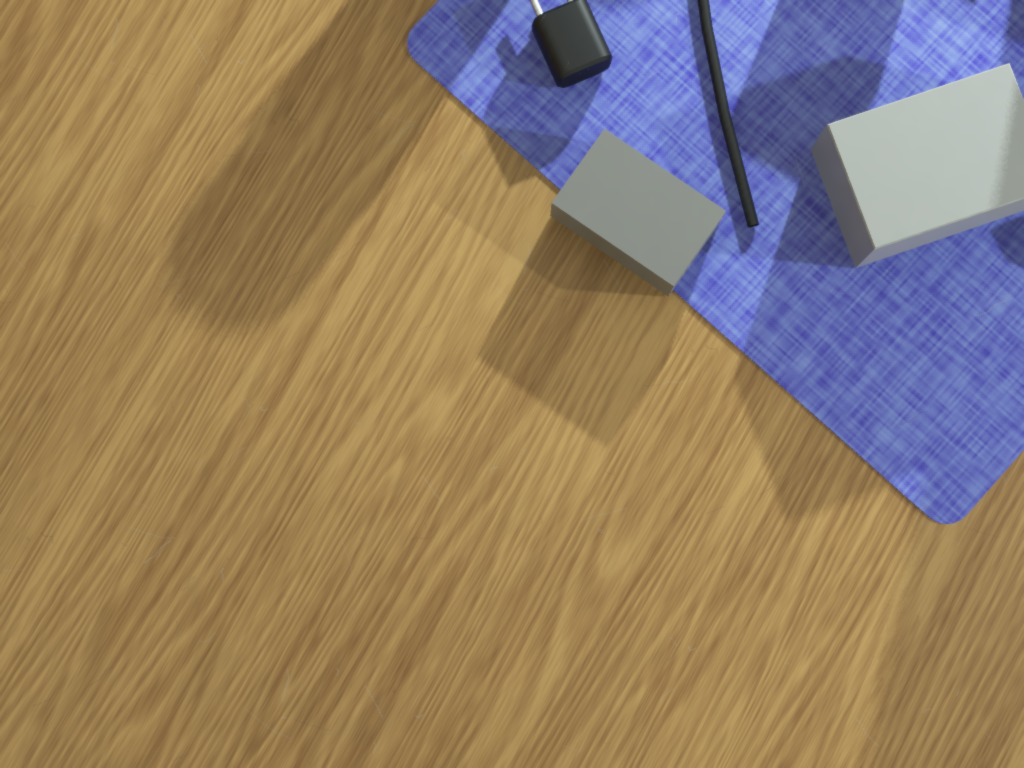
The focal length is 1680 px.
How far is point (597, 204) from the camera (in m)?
0.894
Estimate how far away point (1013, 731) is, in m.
0.889
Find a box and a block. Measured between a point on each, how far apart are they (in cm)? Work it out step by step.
Box: at (926, 165), depth ≈ 87.6 cm
Block: at (636, 212), depth ≈ 89.3 cm
Gap across the image ≈ 15.2 cm
Depth gap = 89.3 - 87.6 = 1.7 cm
Distance = √(gap across the image² + depth gap²) = √(15.2² + 1.7²) = 15.3 cm
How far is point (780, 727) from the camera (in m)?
0.889
